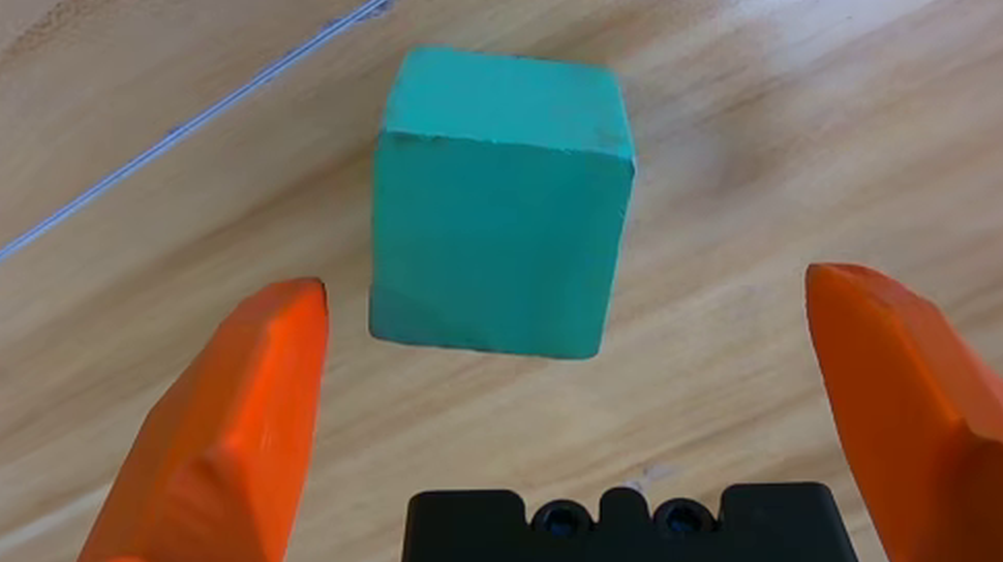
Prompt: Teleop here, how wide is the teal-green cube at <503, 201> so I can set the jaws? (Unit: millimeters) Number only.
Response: 40

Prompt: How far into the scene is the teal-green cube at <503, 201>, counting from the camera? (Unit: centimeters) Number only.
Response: 12.7

